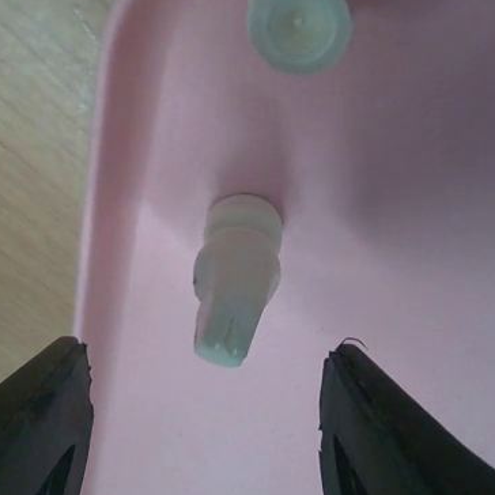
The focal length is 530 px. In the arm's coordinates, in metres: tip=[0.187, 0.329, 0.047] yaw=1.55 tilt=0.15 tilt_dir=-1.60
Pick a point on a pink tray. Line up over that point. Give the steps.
Pink tray: at (450, 173)
Going straight down, the gripper lands at: (233, 265)
Gap right in the picture ≈ 0.043 m
Gap up in the picture ≈ 0.027 m
Picture right, in the arm's axes = (cos(yaw), sin(yaw)) = (cos(1.55), sin(1.55)) = (0.021, 1.000)
Picture up, in the arm's axes = (-sin(yaw), cos(yaw)) = (-1.000, 0.021)
Move = gap right · picture right + gap up · picture up = 0.043 · (0.021, 1.000) + 0.027 · (-1.000, 0.021) = (-0.026, 0.044) m
Goal = tip + move = (0.187, 0.329) + (-0.026, 0.044) = (0.161, 0.373) m
Length of the move = √((-0.026)² + 0.044²) = 0.051 m
Lined up before the move (within 0.02 m)? 0.051 ≥ 0.02, so no
